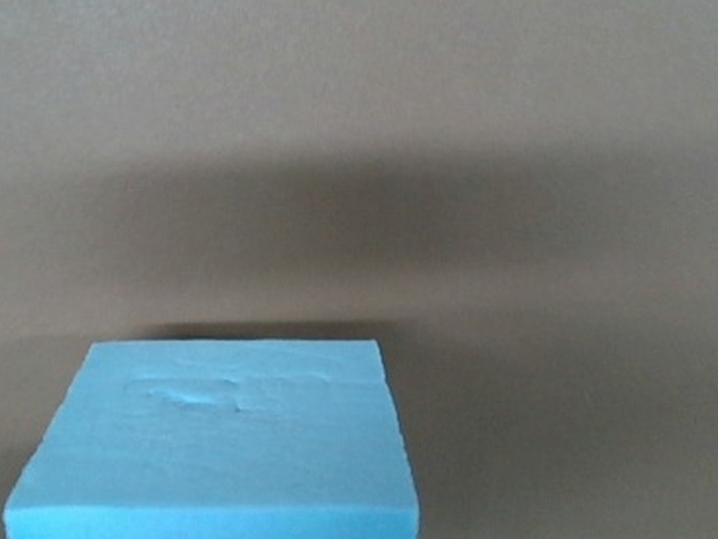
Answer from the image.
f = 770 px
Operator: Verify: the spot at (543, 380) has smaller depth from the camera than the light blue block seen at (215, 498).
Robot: nope
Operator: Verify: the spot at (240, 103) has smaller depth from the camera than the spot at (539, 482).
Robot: yep
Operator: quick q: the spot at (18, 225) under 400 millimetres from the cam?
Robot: yep
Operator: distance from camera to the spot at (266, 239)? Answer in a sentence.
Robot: I'd say 193 millimetres.
